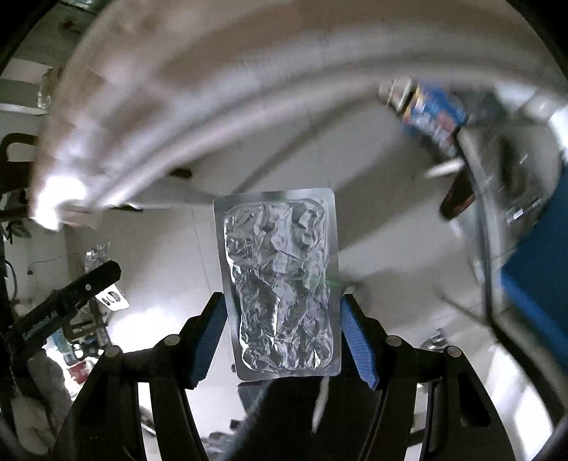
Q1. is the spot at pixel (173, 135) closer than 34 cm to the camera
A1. yes

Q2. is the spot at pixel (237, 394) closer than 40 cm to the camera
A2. no

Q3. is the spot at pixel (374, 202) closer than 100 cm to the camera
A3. yes

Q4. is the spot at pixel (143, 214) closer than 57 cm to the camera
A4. no

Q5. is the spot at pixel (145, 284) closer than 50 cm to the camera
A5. no

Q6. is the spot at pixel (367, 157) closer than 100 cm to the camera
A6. yes

